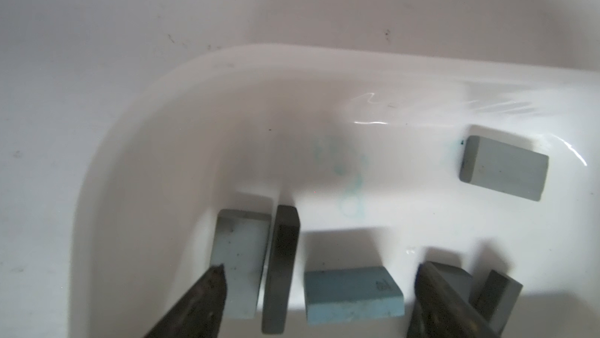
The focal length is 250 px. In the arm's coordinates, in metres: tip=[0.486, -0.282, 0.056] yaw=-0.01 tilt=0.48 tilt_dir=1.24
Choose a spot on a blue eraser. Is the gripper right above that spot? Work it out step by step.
Blue eraser: at (352, 296)
Going straight down, the gripper lands at: (306, 236)
Gap right in the image ≈ 0.018 m
Gap up in the image ≈ -0.020 m
Image right, in the arm's axes = (cos(yaw), sin(yaw)) = (cos(-0.01), sin(-0.01)) = (1.000, -0.010)
Image up, in the arm's axes = (-sin(yaw), cos(yaw)) = (0.010, 1.000)
Move = gap right * image right + gap up * image up = 0.018 * (1.000, -0.010) + (-0.020) * (0.010, 1.000) = (0.018, -0.020) m
Target = tip + move = (0.486, -0.282) + (0.018, -0.020) = (0.504, -0.302) m
Length of the move = sqrt(0.018^2 + (-0.020)^2) = 0.027 m
Lined up (within 0.02 m)? 0.027 >= 0.02, so no
